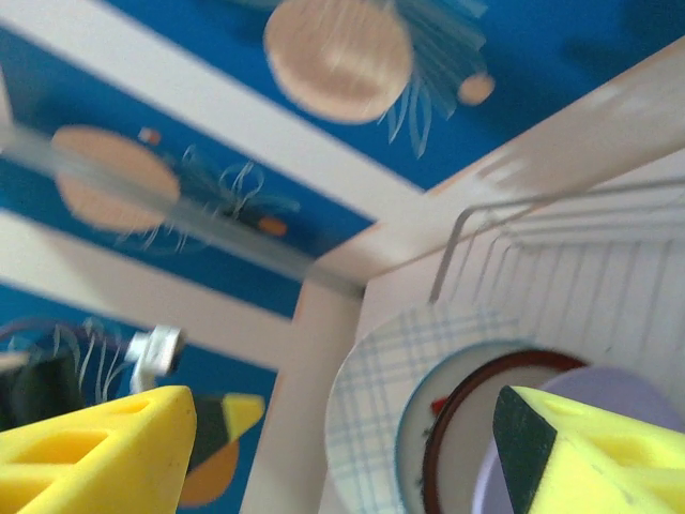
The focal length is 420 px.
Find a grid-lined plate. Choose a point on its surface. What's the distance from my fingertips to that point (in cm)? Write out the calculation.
Where the fingertips would meet: pixel (346, 407), depth ≈ 9.4 cm
Grid-lined plate: pixel (386, 364), depth ≈ 43.4 cm
Forward = object depth - fingertip depth = 43.4 - 9.4 = 34.0 cm
Right of the fingertips ≈ 4.7 cm
Down from the fingertips ≈ 7.7 cm
Straight-line distance = √(forward² + right² + down²) = √(34.0² + 4.7² + 7.7²) = 35.2 cm
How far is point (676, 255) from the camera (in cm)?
41.0
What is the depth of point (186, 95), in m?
0.58
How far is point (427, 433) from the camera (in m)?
0.37
